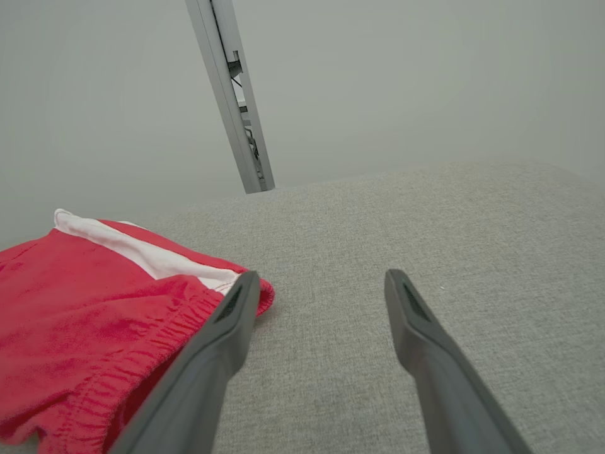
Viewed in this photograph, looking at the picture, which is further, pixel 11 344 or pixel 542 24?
pixel 542 24

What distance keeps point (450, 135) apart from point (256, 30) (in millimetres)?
420

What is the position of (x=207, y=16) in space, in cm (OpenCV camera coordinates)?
(-15.7, -34.8, 54.4)

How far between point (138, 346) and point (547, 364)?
197 mm

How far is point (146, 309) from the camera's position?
16.6 cm

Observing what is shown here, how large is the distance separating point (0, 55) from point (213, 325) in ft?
2.481

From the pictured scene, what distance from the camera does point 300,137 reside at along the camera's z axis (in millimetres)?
649

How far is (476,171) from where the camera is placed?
1.151 ft

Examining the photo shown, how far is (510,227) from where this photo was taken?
0.794 feet

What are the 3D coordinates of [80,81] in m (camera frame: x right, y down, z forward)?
(-0.393, -0.257, 0.579)

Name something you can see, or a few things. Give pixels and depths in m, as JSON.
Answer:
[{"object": "grey metal post", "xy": [229, 97], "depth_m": 0.607}]

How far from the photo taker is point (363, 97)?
0.609 metres

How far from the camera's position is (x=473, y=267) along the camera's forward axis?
8.12 inches

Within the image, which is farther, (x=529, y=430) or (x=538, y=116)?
(x=538, y=116)

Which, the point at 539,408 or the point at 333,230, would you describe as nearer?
the point at 539,408

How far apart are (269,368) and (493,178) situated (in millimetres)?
305

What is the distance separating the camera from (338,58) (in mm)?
577

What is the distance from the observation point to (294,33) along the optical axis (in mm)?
557
